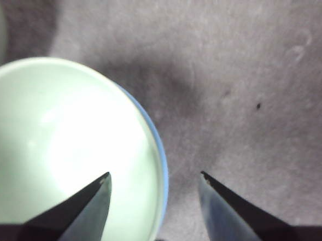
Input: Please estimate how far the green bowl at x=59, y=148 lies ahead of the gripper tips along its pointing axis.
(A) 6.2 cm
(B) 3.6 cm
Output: A
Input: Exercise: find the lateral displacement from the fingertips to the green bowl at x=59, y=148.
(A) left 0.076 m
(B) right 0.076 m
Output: A
